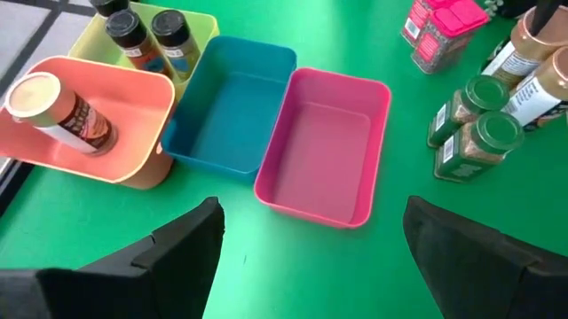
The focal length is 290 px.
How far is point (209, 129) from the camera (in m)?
0.42
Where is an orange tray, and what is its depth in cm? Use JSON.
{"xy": [130, 94], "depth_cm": 41.3}
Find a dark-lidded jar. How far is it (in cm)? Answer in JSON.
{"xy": [482, 97], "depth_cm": 29.8}
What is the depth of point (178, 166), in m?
0.40
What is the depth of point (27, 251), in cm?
36.4
